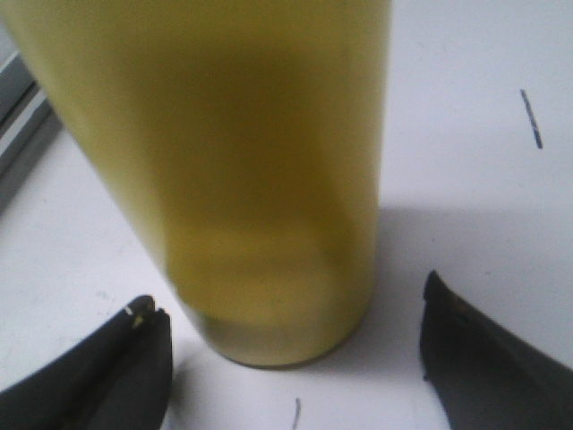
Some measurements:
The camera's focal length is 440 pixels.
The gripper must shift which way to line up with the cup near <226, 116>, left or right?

left

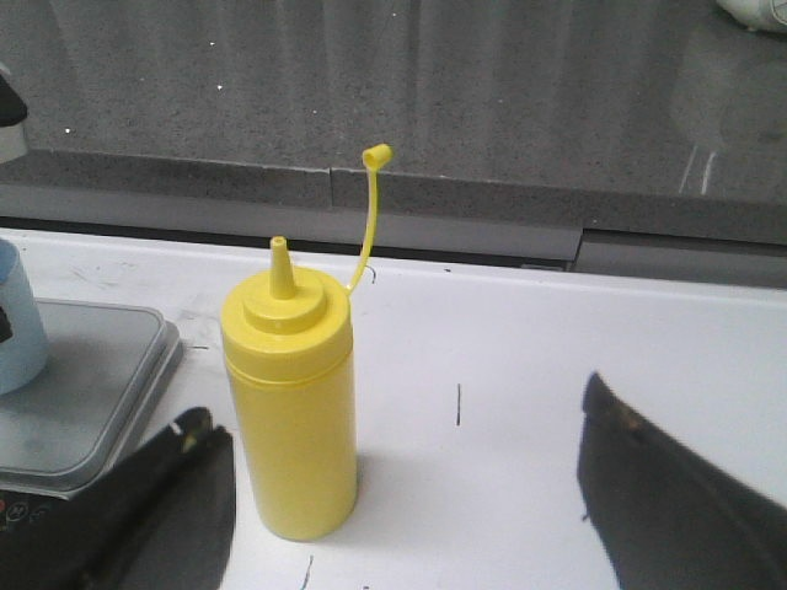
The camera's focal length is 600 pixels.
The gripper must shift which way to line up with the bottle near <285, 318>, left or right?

left

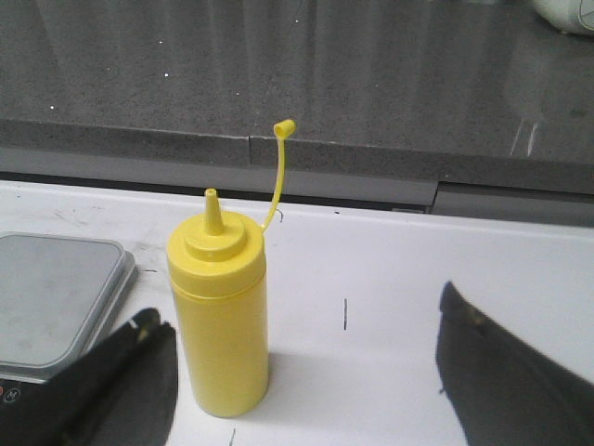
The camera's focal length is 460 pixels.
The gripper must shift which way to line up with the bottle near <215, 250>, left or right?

left

